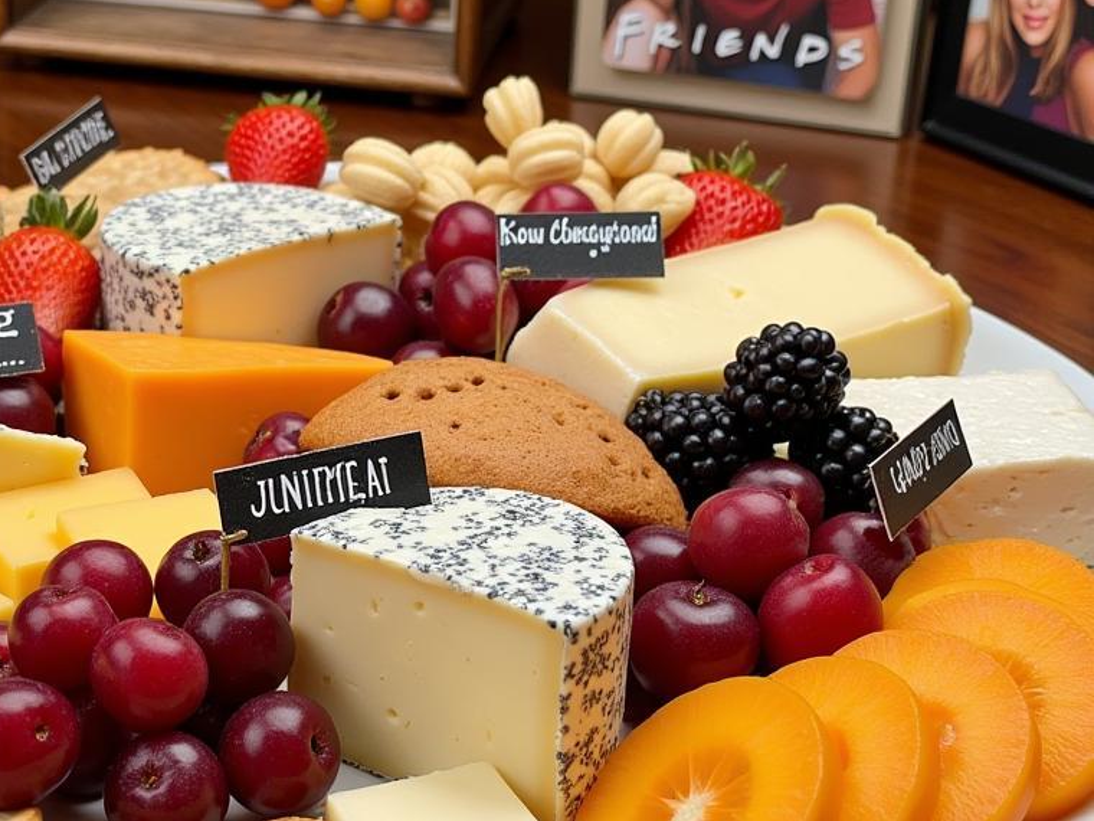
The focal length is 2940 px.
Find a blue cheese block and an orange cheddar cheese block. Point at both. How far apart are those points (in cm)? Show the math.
Blue cheese block: at (468, 638), depth ≈ 61.9 cm
Orange cheddar cheese block: at (190, 399), depth ≈ 75.0 cm
Difference in the image plane ≈ 8.3 cm
Depth difference = 75.0 - 61.9 = 13.1 cm
Total distance = √(difference in the image plane² + depth difference²) = √(8.3² + 13.1²) = 15.5 cm
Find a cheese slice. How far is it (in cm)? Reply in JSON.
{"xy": [746, 300], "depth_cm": 78.4}
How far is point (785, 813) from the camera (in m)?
0.583
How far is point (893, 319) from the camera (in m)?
0.788
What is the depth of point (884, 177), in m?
1.039
